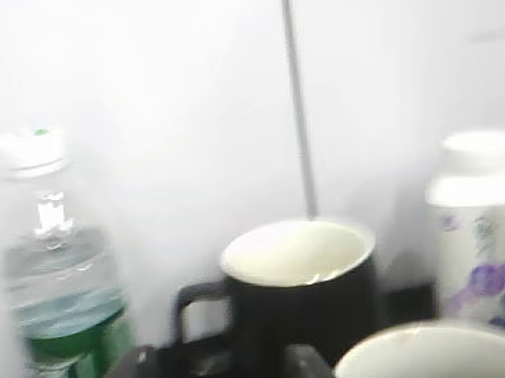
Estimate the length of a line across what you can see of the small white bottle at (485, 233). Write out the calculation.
Real size: about 11.1 cm
Opposite edges: (482, 130), (488, 323)
Size in pixels = sqrt((488 - 482)^2 + (323 - 130)^2) = 193 px
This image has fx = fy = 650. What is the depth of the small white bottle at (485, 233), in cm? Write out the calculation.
Depth = focal length * real size / size in pixels = 650 * 11.1 / 193 = 37.4 cm
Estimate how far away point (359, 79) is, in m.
0.424
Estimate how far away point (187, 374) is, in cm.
40.0
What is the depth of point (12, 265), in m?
0.318
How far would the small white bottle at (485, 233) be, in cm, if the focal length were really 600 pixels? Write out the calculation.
Depth = focal length * real size / size in pixels = 600 * 11.1 / 193 = 34.5 cm
